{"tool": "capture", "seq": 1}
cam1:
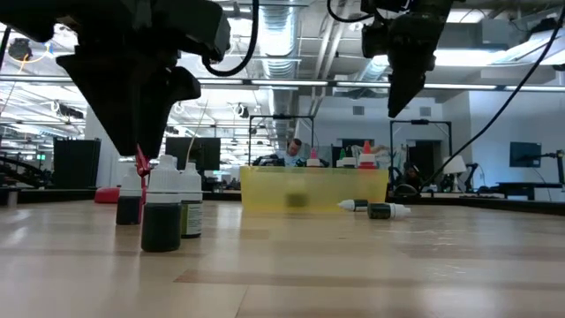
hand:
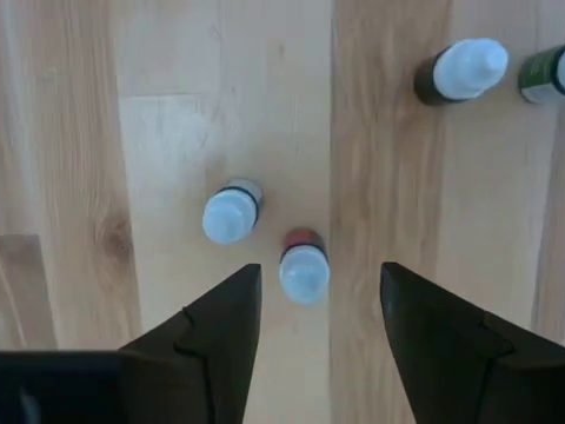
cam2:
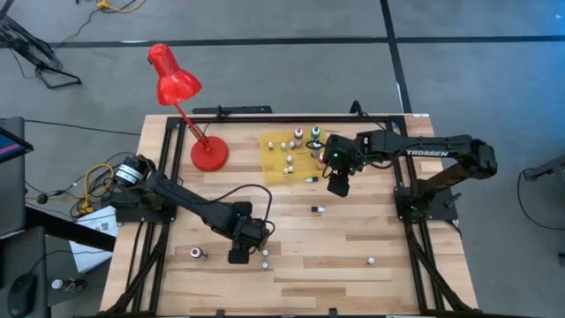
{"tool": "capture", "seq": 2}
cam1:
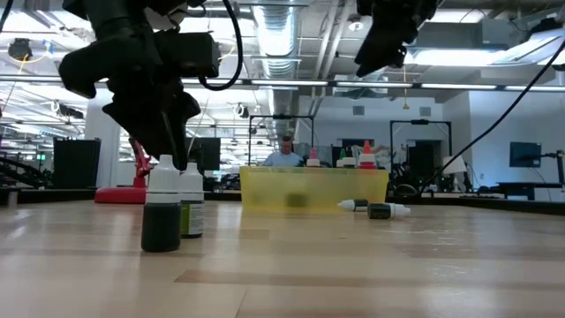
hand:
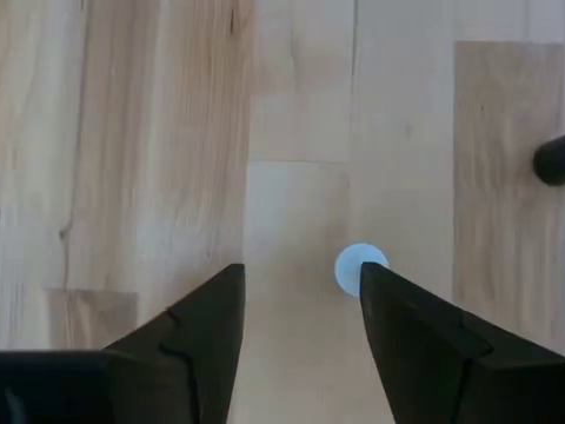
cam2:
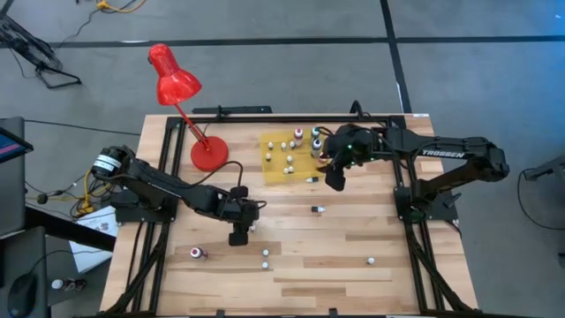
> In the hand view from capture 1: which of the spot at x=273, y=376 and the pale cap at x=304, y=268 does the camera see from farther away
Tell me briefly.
The spot at x=273, y=376 is the more distant one.
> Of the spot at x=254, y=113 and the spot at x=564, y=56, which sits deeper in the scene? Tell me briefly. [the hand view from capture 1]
I think the spot at x=254, y=113.
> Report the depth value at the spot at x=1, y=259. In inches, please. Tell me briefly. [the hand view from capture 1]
It's about 6.9 inches away.
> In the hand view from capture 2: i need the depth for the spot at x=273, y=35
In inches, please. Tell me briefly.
6.6 inches, roughly.
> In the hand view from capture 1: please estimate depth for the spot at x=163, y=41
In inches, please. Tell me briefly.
5.9 inches or so.
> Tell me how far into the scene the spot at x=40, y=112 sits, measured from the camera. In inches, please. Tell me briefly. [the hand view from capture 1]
Close to 6.3 inches.
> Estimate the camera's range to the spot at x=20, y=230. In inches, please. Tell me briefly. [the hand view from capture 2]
Depth: 6.4 inches.
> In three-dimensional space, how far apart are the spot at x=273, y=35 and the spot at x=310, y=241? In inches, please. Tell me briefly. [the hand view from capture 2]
Straight line: 3.6 inches.
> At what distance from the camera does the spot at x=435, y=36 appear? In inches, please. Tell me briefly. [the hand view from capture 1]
It's roughly 5.6 inches from the lens.
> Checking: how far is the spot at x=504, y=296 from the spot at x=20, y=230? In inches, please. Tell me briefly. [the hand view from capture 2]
Just about 8.1 inches.
